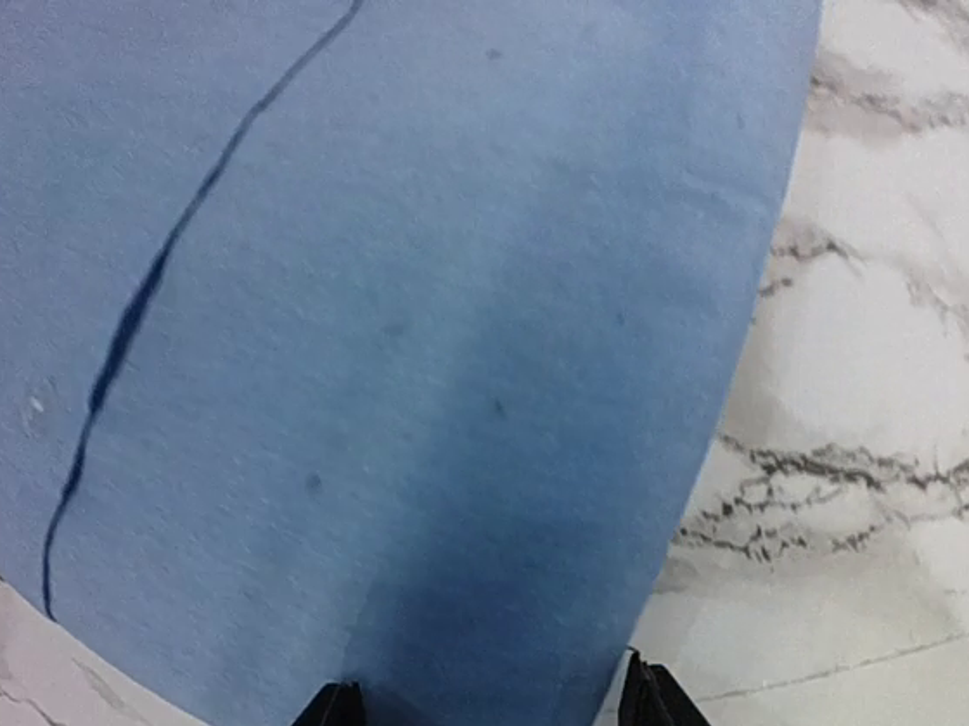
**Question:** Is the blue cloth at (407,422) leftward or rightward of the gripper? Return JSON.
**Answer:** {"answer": "left"}

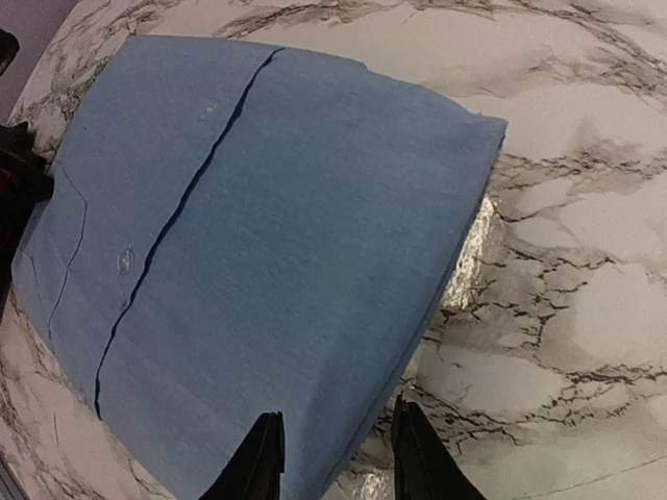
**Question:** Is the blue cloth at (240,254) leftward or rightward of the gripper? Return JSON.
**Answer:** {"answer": "left"}

